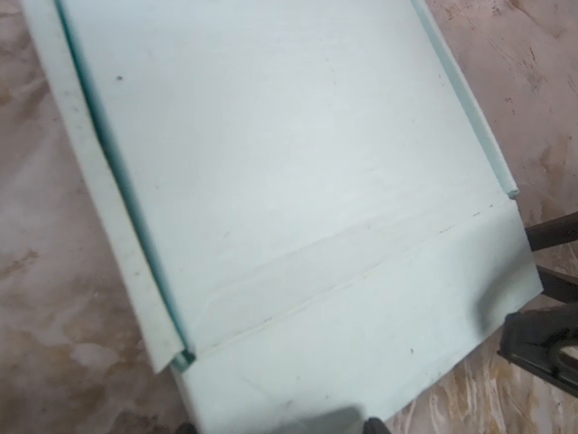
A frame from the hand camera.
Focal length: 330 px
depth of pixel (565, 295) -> 15.9cm.
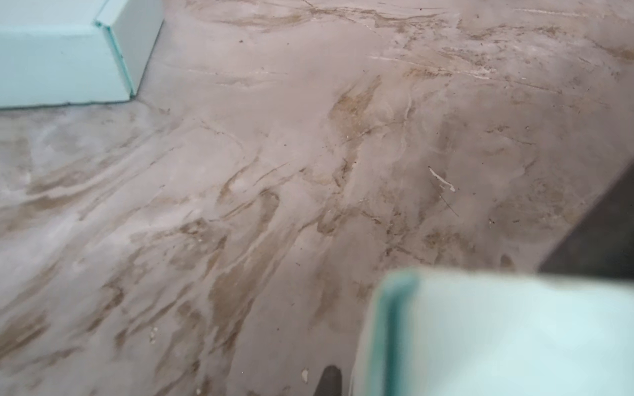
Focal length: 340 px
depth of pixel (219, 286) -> 14.6cm.
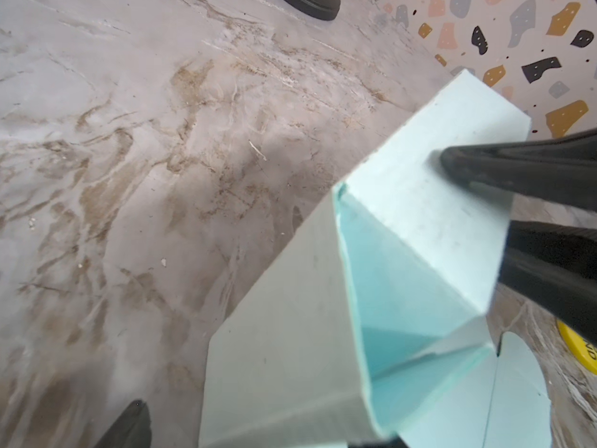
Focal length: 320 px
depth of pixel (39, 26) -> 18.5cm.
